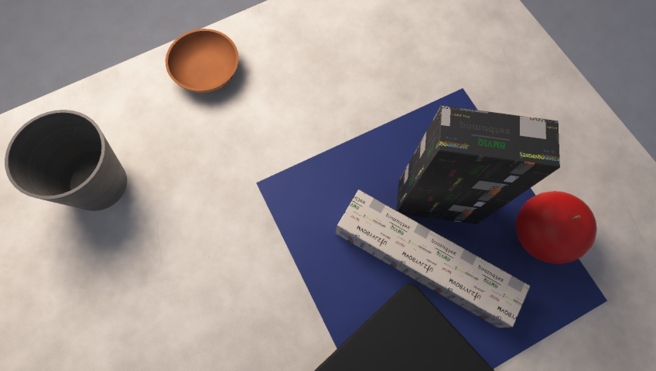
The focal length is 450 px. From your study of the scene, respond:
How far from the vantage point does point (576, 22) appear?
1.703 m

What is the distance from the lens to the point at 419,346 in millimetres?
450

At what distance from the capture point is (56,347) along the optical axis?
45.0 cm

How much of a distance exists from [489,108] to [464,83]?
0.147 feet

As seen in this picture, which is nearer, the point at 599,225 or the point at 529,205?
the point at 529,205

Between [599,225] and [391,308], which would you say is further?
[599,225]

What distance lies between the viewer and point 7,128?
524 mm

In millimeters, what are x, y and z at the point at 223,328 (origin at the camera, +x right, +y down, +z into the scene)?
(-107, 147, 462)

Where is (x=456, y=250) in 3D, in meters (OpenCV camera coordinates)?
(0.130, 0.065, 0.455)

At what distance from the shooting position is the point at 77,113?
43.5 cm

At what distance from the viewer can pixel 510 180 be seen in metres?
0.371

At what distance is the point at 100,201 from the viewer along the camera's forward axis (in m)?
0.467

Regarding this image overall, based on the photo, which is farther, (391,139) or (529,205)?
(391,139)

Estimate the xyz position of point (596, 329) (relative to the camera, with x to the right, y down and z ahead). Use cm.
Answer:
(28.3, 15.2, 47.4)

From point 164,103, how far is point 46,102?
0.138 metres

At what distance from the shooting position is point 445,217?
0.495 meters

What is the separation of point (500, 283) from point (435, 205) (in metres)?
0.099

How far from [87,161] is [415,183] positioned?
14.40 inches

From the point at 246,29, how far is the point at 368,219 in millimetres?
300

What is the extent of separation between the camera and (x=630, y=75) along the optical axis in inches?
64.40

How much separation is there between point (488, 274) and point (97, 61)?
1579mm
